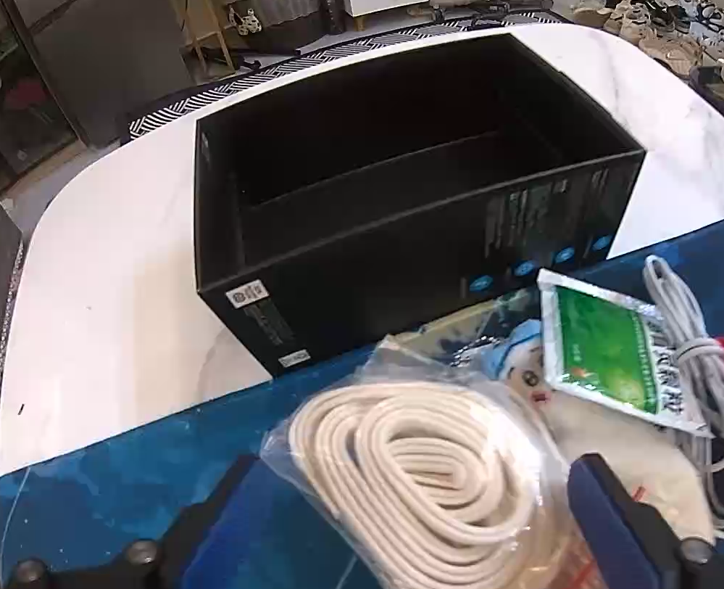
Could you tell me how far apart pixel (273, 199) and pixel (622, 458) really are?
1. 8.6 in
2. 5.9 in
1. 8.6 in
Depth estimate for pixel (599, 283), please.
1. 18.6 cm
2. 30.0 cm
1. 18.6 cm
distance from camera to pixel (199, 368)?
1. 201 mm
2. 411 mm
1. 201 mm
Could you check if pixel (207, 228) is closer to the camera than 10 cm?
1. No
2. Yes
1. No
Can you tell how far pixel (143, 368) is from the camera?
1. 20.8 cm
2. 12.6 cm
1. 20.8 cm
